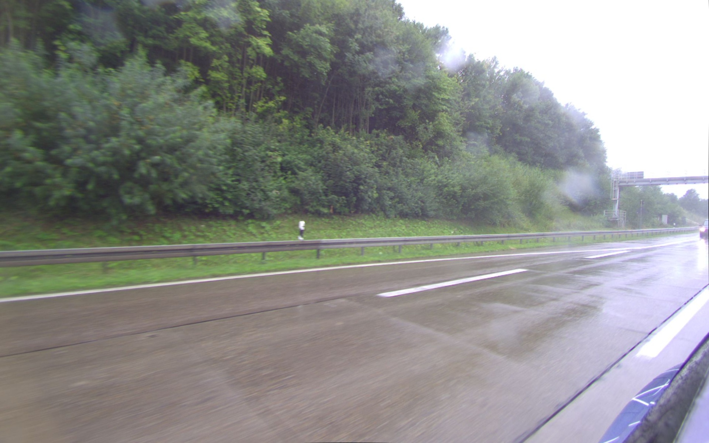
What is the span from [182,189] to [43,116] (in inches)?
169

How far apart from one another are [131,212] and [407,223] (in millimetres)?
13537

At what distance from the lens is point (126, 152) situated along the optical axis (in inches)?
434

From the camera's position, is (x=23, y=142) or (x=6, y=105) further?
(x=23, y=142)

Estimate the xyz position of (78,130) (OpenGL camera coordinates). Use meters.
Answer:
(-8.56, 2.66, -11.59)

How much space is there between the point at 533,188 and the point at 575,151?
43152 mm

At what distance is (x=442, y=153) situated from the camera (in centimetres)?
2720

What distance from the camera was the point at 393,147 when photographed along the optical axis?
23.4m

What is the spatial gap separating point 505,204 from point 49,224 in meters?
27.9

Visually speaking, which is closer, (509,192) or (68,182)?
(68,182)

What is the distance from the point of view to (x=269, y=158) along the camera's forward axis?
16.8 m

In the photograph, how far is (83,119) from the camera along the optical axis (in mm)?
10733

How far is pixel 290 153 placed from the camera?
17.8 m

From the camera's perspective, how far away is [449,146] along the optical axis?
33.2 meters

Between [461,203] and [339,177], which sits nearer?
[339,177]

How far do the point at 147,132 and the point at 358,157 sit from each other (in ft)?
32.1

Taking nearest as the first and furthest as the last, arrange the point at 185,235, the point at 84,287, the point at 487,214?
the point at 84,287, the point at 185,235, the point at 487,214

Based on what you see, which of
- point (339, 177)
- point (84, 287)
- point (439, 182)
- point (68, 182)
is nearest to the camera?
point (84, 287)

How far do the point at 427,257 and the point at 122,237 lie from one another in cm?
1057

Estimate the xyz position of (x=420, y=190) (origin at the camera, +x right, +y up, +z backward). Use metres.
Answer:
(4.21, 1.55, -21.95)

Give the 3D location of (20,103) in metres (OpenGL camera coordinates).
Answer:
(-9.35, 3.11, -10.42)

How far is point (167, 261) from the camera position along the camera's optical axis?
36.6ft

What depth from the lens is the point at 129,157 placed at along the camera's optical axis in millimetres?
11233
